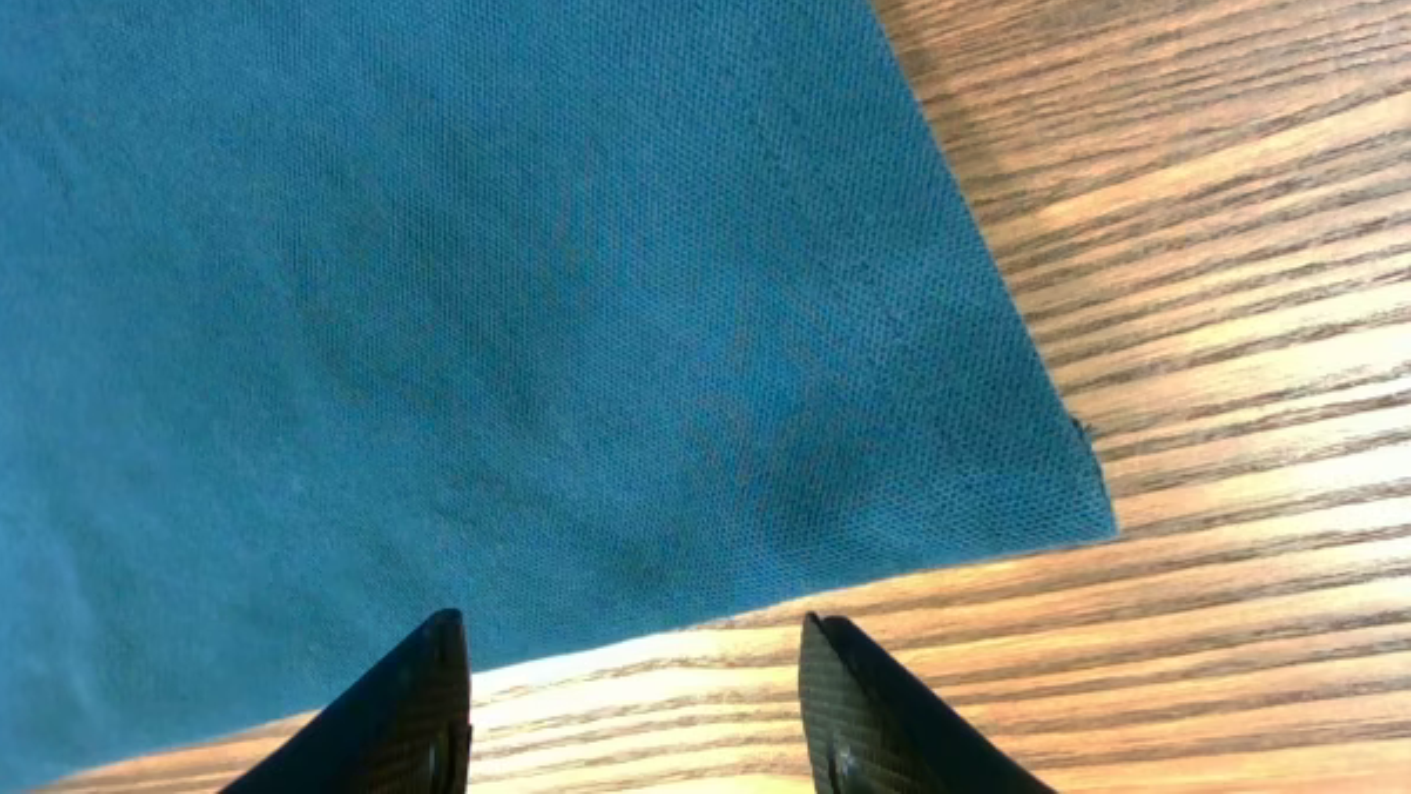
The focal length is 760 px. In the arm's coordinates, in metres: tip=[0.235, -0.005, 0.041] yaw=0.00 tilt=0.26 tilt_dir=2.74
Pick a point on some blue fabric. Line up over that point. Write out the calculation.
Blue fabric: pixel (458, 297)
Where the gripper would land: (716, 476)
Offset right in the image ≈ -0.051 m
Offset up in the image ≈ 0.030 m
Image right, in the arm's axes = (cos(yaw), sin(yaw)) = (cos(0.00), sin(0.00)) = (1.000, 0.000)
Image up, in the arm's axes = (-sin(yaw), cos(yaw)) = (0.000, 1.000)
Move = offset right × image right + offset up × image up = -0.051 × (1.000, 0.000) + 0.030 × (0.000, 1.000) = (-0.051, 0.030) m
Goal = tip + move = (0.235, -0.005) + (-0.051, 0.030) = (0.184, 0.025) m
Length of the move = √((-0.051)² + 0.030²) = 0.059 m
Lined up to begin with (within 0.02 m)? 0.059 ≥ 0.02, so no
